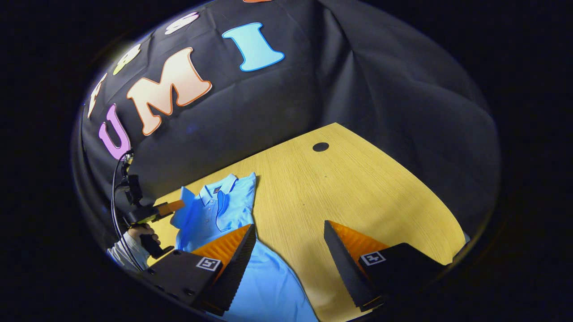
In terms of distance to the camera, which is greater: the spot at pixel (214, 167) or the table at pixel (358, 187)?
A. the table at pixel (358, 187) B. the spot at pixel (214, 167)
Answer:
B
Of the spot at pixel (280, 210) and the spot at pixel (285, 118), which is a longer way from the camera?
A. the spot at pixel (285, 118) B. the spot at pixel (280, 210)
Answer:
A
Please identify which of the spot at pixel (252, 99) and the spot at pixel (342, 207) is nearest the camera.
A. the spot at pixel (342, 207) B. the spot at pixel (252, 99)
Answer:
A
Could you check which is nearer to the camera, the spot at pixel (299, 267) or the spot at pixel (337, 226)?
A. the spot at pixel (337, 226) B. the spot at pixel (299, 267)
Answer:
A
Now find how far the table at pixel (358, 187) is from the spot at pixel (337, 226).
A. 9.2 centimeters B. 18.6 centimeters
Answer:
B
